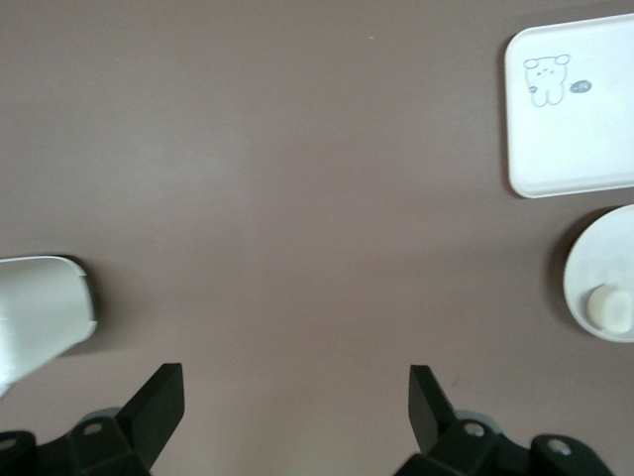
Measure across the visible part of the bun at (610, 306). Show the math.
Real size ≈ 6.9 cm
Edge pixels: (610, 285), (610, 334)
Size in pixels = 334 − 285 = 49 px
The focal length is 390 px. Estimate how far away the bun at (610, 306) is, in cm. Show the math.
Depth = focal length × real size ÷ size in pixels = 390 × 6.9 ÷ 49 = 54.9 cm
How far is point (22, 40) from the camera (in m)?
0.516
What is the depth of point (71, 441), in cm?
10.0
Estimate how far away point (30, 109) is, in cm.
53.1
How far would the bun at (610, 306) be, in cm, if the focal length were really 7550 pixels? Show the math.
Depth = focal length × real size ÷ size in pixels = 7550 × 6.9 ÷ 49 = 1063.2 cm
